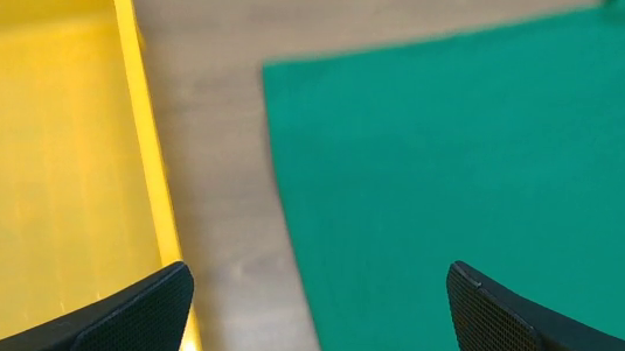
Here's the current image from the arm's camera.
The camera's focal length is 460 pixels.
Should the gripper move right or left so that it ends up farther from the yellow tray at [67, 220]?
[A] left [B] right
B

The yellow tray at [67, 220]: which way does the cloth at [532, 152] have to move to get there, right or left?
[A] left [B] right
A

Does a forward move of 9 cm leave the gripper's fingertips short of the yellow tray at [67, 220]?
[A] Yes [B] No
A

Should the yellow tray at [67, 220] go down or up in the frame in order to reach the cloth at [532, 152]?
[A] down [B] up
B

